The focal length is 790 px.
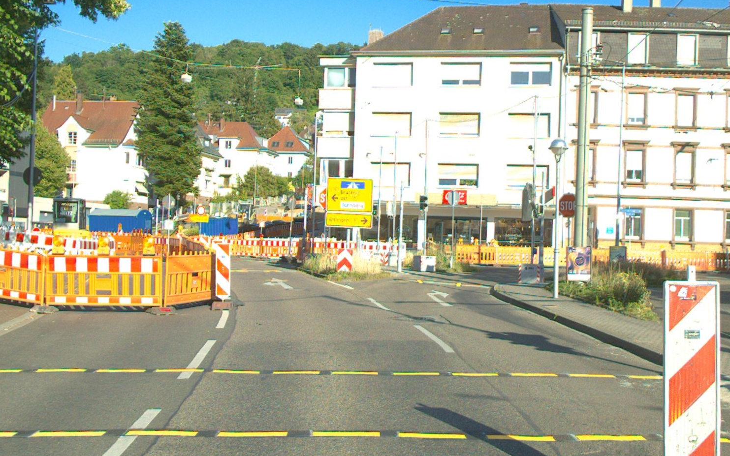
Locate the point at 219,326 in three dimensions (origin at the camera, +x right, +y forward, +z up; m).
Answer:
(-2.37, 13.03, -1.53)

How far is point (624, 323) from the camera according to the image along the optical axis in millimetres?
13772

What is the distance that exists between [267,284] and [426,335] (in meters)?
12.3

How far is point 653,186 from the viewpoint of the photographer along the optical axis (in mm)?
47464

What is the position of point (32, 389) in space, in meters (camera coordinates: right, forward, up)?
(-3.29, 7.91, -1.52)

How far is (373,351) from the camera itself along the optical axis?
10526 millimetres

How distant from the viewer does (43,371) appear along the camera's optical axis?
28.8 feet

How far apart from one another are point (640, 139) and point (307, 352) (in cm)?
4144

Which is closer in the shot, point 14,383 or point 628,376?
point 14,383

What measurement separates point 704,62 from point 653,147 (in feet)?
18.9

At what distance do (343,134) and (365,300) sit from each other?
109 feet

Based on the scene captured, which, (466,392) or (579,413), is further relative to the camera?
(466,392)

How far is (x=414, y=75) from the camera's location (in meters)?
49.3

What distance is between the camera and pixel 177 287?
1541 cm

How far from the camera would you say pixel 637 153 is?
47.7 m

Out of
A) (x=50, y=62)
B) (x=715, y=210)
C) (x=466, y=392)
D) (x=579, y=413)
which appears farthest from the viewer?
(x=715, y=210)

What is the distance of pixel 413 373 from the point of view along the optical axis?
8.90 m

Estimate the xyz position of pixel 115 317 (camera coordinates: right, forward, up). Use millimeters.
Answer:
(-4467, 14325, -1524)

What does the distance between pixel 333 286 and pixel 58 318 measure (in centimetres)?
982

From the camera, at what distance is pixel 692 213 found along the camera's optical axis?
47359 mm

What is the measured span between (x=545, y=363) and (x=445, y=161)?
39.7 metres

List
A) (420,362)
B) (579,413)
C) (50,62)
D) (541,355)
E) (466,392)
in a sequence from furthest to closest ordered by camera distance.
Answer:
1. (50,62)
2. (541,355)
3. (420,362)
4. (466,392)
5. (579,413)
